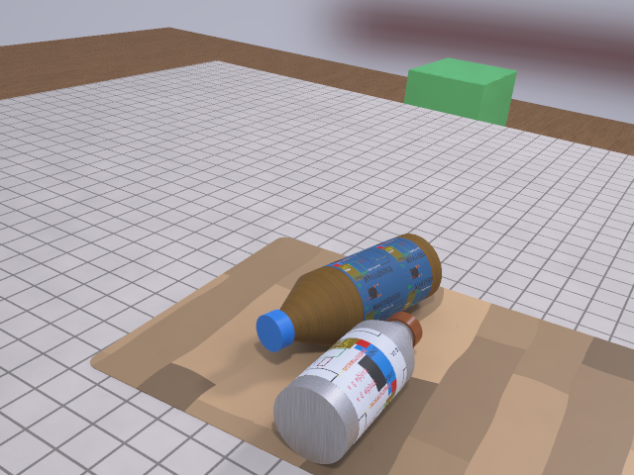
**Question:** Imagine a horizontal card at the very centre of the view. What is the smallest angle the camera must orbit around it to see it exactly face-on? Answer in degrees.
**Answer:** 64 degrees.

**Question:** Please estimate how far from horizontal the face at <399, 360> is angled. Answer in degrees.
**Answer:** 56 degrees.

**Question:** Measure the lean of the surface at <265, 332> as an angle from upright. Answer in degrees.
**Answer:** 0 degrees.

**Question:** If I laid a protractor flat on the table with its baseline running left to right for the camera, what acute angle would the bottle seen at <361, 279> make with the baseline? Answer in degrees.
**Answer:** 45 degrees.

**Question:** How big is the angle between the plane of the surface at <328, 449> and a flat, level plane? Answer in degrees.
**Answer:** 90 degrees.

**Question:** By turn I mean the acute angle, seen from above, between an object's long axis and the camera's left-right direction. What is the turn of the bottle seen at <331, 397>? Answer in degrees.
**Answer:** 58 degrees.

